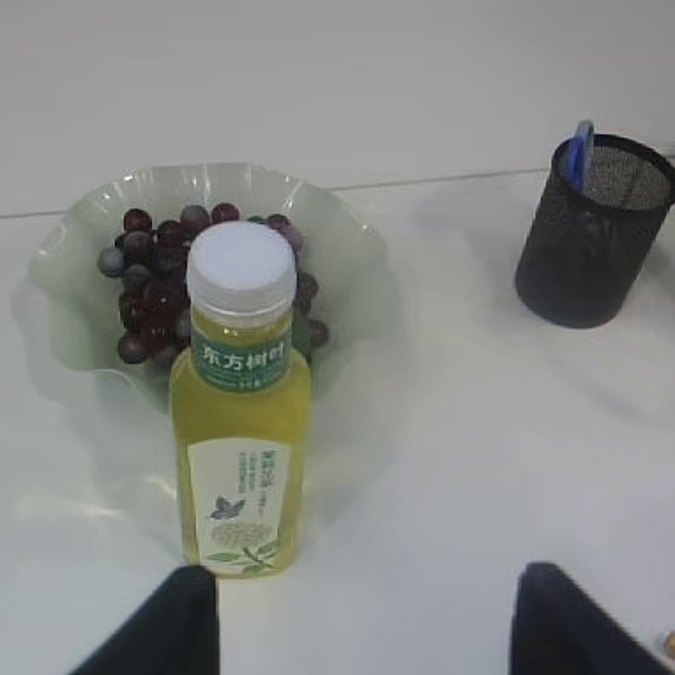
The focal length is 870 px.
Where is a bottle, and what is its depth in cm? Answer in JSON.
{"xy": [241, 380], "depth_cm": 34.9}
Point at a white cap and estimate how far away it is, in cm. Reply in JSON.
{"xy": [241, 264], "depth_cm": 32.0}
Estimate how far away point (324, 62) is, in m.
0.802
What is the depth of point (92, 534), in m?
0.471
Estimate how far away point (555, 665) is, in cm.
9.7
